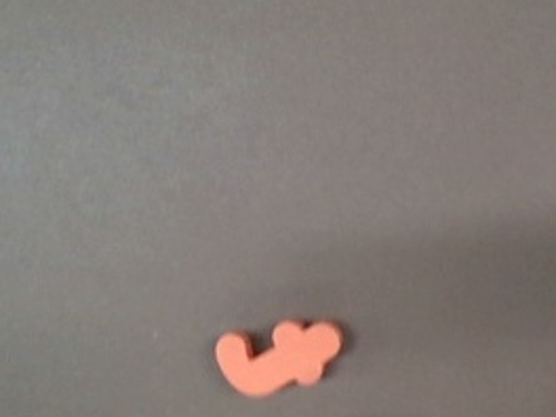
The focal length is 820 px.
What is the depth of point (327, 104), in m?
0.21
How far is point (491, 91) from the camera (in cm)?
20.8
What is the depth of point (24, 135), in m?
0.21
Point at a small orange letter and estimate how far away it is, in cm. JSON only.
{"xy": [281, 356], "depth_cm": 20.6}
